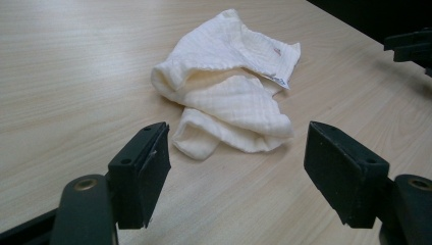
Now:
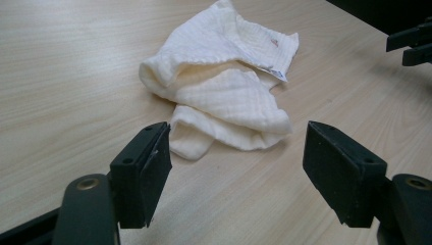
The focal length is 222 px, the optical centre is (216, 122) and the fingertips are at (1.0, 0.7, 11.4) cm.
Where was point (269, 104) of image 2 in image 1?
[272, 110]
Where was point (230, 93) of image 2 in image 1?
[236, 98]
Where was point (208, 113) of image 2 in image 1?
[214, 116]
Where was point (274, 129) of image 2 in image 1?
[277, 132]
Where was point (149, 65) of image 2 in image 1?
[161, 70]
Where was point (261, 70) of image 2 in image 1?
[264, 78]
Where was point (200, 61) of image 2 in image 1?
[208, 67]
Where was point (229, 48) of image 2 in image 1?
[235, 56]
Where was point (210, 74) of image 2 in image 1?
[217, 79]
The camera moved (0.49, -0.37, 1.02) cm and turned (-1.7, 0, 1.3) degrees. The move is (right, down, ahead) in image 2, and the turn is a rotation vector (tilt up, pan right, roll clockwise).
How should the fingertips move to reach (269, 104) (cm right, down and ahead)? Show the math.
Same point in image 1: (272, 110)
Lens distortion: small
With the camera's turn undone = (272, 110) rotated by (1.7, 0, -1.3) degrees = (272, 102)
Shift in x = 272 - 269 = 3 px, too small to triangulate
Depth by eye ≈ 18.9 cm
Right of the camera = (x - centre x) * depth / focal length = (269 - 216) * 18.9 / 222 = 4.5 cm
Down from the camera = (y - centre y) * depth / focal length = (104 - 122) * 18.9 / 222 = -1.5 cm
Offset = (right, down, depth) - fingertips = (4.5, -1.5, 18.9) - (1.0, 0.7, 11.4) = (3.5, -2.2, 7.5) cm
Would the fingertips close on that exact spot? no
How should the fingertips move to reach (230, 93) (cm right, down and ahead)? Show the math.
Same point in image 1: (236, 98)
Lens distortion: small
With the camera's turn undone = (236, 98) rotated by (1.7, 0, -1.3) degrees = (235, 91)
Shift in x = 235 - 230 = 5 px, too small to triangulate
Depth by eye ≈ 19.0 cm
Right of the camera = (x - centre x) * depth / focal length = (230 - 216) * 19.0 / 222 = 1.2 cm
Down from the camera = (y - centre y) * depth / focal length = (93 - 122) * 19.0 / 222 = -2.5 cm
Offset = (right, down, depth) - fingertips = (1.2, -2.5, 19.0) - (1.0, 0.7, 11.4) = (0.2, -3.2, 7.6) cm
Would the fingertips close on that exact spot? no
